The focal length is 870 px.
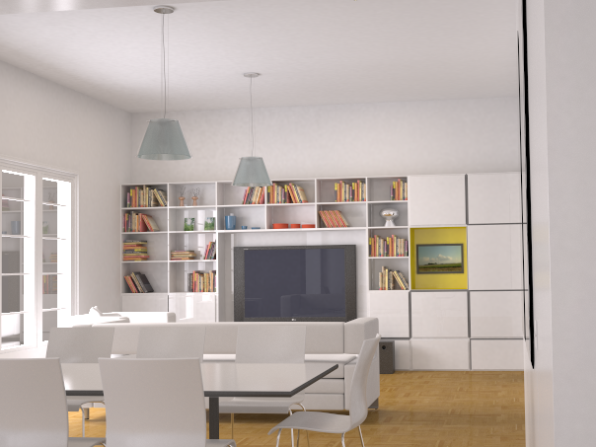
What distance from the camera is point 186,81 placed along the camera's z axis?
10.3 metres

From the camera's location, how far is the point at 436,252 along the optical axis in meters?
11.2

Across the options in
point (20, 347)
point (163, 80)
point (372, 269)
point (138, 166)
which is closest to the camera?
point (20, 347)

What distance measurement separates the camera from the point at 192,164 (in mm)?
12179

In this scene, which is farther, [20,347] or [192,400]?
[20,347]

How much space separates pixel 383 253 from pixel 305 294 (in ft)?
3.93

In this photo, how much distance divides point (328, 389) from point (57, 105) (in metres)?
5.13

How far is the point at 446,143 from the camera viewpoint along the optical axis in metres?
11.4

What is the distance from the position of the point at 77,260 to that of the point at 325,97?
144 inches

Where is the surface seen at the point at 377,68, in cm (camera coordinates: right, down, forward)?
(88, -171, 962)

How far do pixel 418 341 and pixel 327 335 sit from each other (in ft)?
12.6

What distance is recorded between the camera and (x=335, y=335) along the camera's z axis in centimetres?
734

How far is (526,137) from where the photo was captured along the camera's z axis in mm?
3793

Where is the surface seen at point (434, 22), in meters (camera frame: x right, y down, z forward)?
(1.23, -1.81, 7.78)

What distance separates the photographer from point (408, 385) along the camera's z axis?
9.62 meters

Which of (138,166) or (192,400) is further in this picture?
(138,166)

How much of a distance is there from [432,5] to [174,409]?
4.56 m

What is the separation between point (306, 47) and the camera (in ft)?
28.6

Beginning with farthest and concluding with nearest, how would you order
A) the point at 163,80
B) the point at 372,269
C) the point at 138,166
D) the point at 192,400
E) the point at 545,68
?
the point at 138,166 → the point at 372,269 → the point at 163,80 → the point at 192,400 → the point at 545,68

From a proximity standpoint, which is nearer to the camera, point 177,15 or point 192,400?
point 192,400

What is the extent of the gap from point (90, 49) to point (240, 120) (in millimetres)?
3446

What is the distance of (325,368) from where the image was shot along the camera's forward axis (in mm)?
5154

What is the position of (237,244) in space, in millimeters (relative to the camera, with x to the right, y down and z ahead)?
(-807, 279, 11883)
